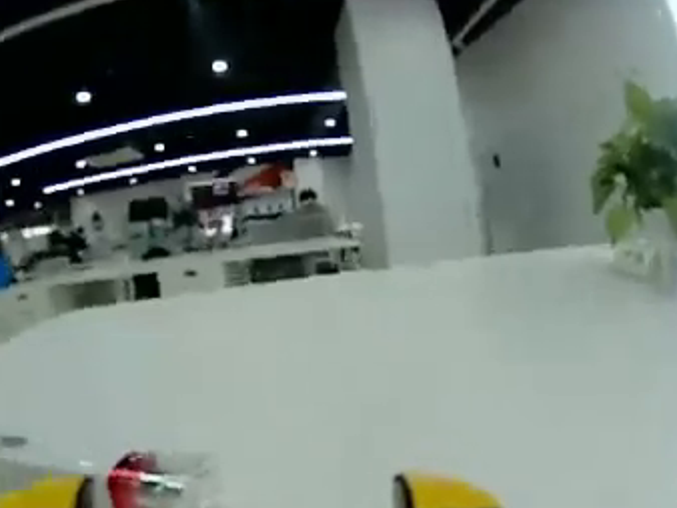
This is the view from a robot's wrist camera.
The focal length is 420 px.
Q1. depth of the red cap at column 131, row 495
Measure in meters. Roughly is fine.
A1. 0.17

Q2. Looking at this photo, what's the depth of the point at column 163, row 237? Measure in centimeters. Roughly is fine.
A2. 408

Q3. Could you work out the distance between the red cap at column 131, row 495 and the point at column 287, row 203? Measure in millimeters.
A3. 4434

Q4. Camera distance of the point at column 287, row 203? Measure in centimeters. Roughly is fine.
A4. 452

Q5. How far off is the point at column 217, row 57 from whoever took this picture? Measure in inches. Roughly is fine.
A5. 142

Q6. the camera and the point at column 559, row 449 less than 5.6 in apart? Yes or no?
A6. No.

